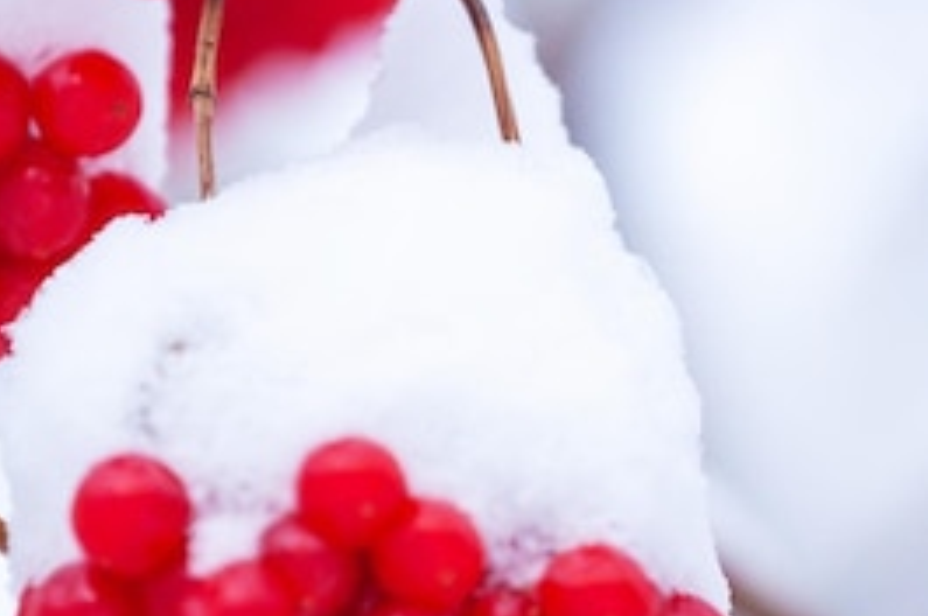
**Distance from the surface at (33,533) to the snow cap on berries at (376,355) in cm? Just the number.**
2.7

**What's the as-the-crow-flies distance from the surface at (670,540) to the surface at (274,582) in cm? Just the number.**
2.9

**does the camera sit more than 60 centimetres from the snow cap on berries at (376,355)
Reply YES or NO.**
NO

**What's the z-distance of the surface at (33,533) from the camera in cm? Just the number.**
25.6

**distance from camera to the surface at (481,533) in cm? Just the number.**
24.9

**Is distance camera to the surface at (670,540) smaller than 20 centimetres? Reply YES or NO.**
NO

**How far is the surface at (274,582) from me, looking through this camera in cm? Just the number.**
24.4

